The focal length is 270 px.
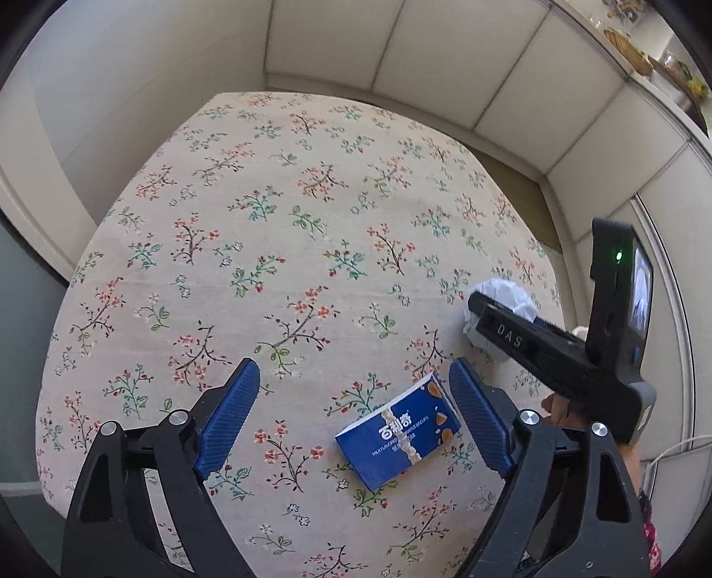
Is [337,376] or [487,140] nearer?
[337,376]

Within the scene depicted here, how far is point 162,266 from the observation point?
0.209 meters

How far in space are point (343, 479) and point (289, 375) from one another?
9.6cm

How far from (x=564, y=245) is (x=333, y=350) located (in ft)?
3.396

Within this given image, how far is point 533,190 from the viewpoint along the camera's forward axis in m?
0.942

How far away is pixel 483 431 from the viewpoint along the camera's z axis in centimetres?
7.9

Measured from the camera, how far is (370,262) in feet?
0.879

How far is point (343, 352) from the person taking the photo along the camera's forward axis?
0.226 metres

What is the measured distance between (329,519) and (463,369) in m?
0.174

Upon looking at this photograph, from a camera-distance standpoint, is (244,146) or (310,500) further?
(244,146)

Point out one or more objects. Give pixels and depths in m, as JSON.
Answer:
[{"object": "floral cloth", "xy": [267, 222], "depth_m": 0.257}, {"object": "flat blue biscuit box", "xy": [401, 438], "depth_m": 0.189}, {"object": "paper ball", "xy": [503, 296], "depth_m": 0.218}]

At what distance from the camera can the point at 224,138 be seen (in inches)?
11.47

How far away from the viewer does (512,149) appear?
2.830 ft

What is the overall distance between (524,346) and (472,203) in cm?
27.7

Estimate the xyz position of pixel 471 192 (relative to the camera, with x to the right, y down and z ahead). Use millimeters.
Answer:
(172, -146, 365)

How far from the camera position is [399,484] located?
0.616ft

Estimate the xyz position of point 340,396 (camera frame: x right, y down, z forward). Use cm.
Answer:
(-1.3, 8.5, 21.0)

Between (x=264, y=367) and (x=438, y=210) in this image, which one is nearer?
(x=264, y=367)
